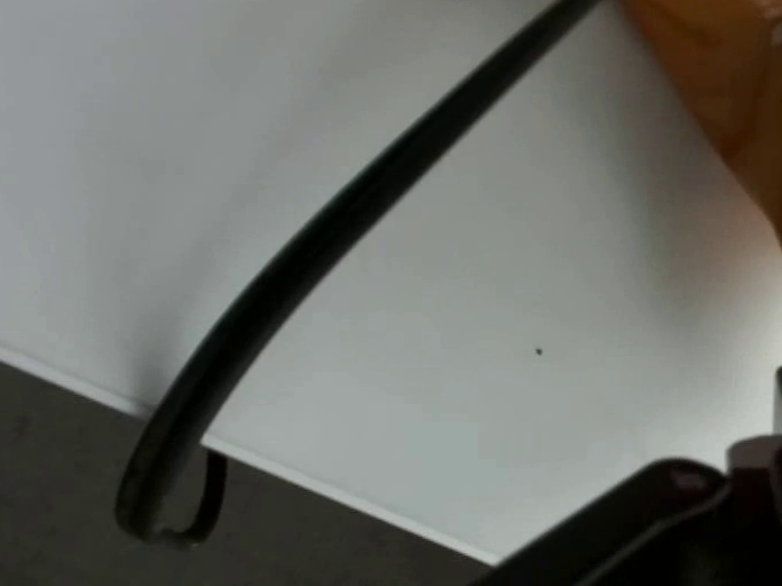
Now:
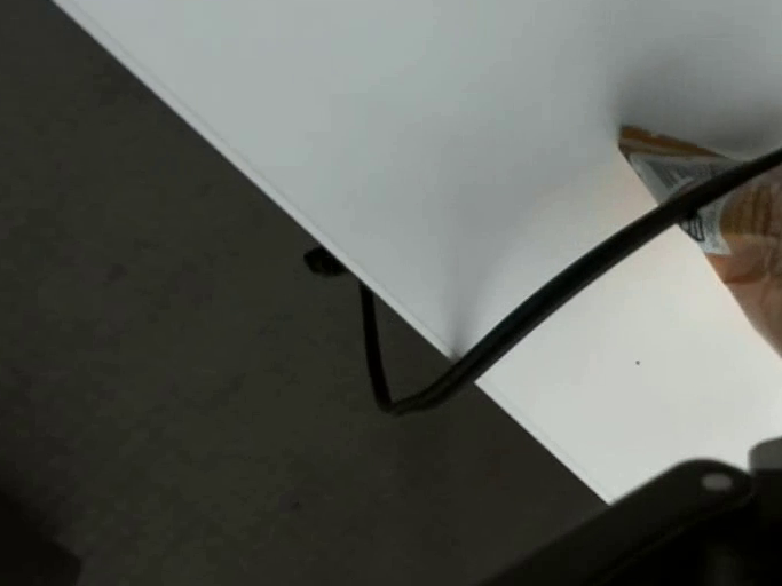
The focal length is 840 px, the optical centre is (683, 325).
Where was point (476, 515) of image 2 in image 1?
hidden
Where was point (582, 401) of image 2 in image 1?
[466, 446]
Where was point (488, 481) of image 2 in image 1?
hidden
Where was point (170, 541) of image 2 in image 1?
out of view
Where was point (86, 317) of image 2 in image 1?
[3, 485]
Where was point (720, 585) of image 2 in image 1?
on the gripper
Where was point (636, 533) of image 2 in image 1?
on the gripper
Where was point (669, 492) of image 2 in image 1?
on the gripper
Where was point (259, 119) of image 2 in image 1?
out of view
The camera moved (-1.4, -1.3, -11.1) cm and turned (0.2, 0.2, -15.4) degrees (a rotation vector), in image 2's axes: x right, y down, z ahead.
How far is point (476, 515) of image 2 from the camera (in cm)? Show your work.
Same point in image 1: hidden, so can't triangulate
Depth ≈ 108.3 cm
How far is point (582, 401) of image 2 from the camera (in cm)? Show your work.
Same point in image 1: (466, 446)
Lens distortion: small
Without the rotation = (466, 446) rotated by (-0.2, -0.2, 15.4) degrees = (438, 387)
Disparity in x = 438 - 582 = -144 px
Pixels from centre = 438 - 683 = -245 px
Depth = (focal length * move right - pixels from centre * move ahead) / disparity = (840 * (-1.4) - (-245) * (-11.1)) / (-144) = (-1176 - 2719.5) / (-144) = -3895.5 / (-144) = 27.1 cm
